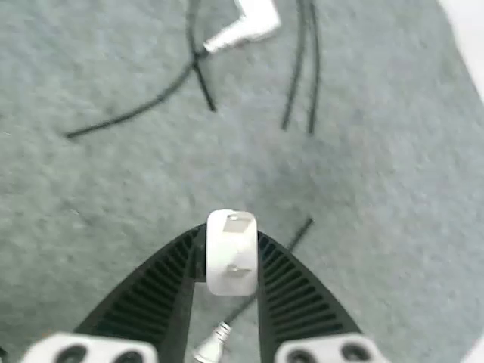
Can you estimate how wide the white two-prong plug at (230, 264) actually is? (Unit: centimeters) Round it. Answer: about 2 centimeters
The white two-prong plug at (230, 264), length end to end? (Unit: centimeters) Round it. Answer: about 3 centimeters
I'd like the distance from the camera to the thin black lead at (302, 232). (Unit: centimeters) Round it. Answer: about 34 centimeters
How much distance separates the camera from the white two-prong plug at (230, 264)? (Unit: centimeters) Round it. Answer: about 12 centimeters
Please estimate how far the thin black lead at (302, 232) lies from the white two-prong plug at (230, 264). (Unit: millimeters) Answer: about 227 millimeters
